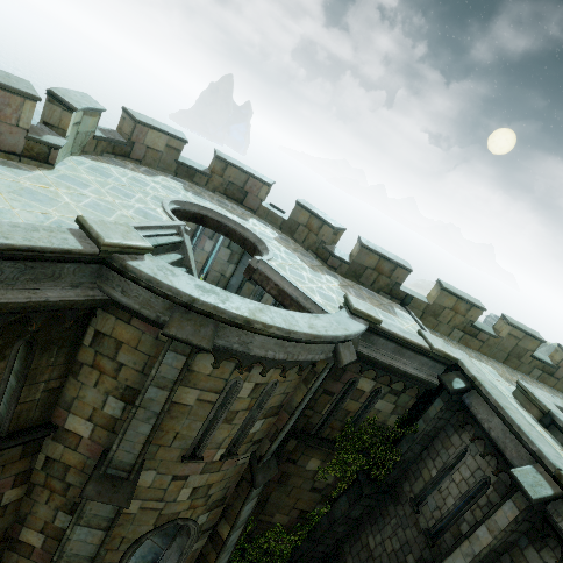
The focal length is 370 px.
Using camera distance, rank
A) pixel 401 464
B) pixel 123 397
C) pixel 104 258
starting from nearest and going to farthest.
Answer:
pixel 104 258 → pixel 123 397 → pixel 401 464

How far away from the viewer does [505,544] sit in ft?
26.6

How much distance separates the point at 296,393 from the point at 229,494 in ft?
12.9

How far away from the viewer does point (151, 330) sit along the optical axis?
23.7ft

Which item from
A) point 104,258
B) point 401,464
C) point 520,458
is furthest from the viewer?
point 401,464

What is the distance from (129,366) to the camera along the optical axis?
297 inches

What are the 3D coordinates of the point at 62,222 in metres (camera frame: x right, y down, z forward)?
(-3.92, -1.04, 6.83)

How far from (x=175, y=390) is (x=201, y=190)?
930 cm

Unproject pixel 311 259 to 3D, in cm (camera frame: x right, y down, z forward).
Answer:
(111, -78, 1373)

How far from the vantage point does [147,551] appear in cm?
1243

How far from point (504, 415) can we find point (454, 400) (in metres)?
1.69

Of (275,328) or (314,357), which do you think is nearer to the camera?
(275,328)

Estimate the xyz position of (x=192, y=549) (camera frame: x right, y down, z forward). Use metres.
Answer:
(-2.62, 7.95, 10.99)

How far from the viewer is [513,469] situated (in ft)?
26.5

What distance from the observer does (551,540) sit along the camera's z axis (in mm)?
7547

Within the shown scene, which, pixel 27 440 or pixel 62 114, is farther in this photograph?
pixel 62 114

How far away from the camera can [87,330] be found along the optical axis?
24.4 ft

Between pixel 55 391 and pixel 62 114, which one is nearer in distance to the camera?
pixel 55 391

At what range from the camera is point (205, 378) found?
25.6ft

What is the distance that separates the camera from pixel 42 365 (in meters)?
7.20

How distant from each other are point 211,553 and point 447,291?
1218cm

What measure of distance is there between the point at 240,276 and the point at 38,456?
9.52m

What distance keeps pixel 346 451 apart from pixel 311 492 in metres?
2.13
